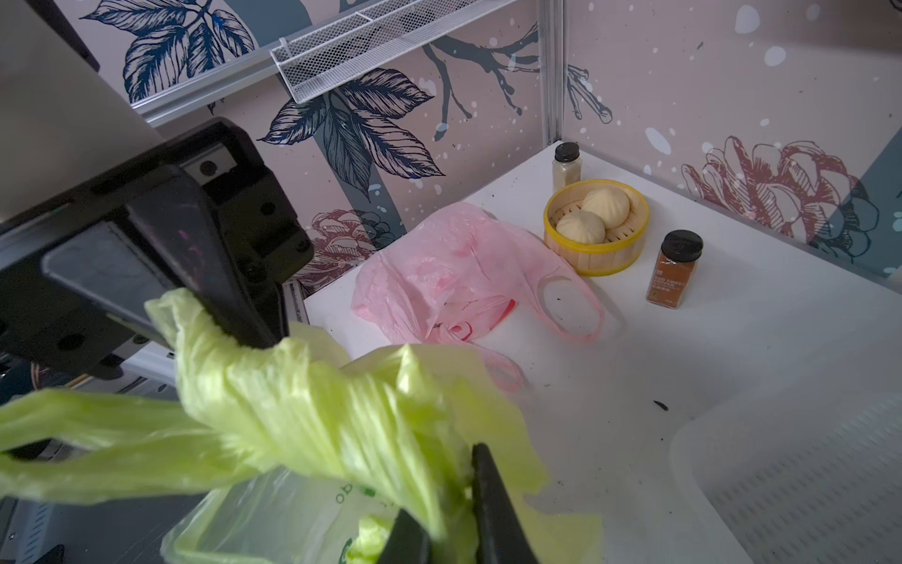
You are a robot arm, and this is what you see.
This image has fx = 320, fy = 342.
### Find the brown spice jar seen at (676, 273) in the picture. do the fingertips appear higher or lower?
lower

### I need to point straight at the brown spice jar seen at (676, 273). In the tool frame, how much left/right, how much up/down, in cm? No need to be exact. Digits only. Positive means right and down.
[29, 9]

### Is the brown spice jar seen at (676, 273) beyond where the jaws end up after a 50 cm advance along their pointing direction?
no

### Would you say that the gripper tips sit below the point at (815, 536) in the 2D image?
no

